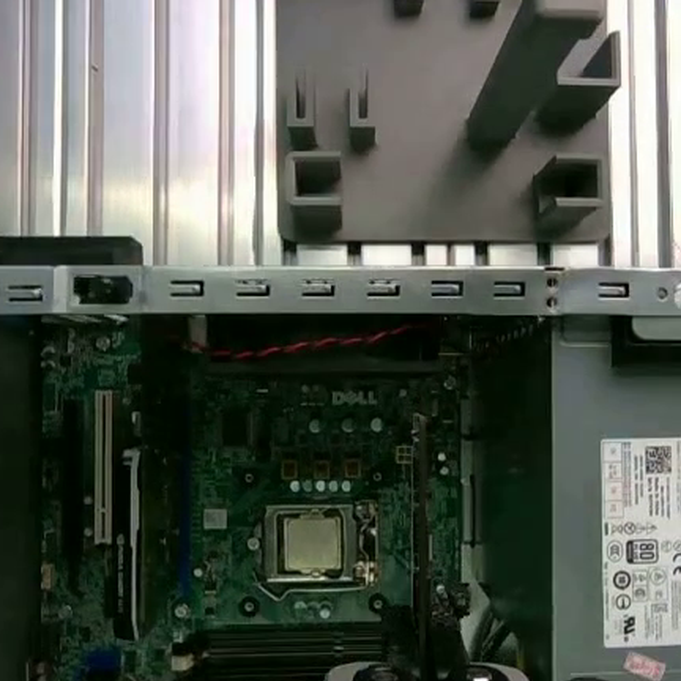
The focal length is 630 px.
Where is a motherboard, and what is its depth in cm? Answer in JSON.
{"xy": [229, 508], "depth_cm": 36.4}
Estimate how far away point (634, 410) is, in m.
0.233
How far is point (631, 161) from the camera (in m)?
0.395
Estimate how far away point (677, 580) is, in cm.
23.3
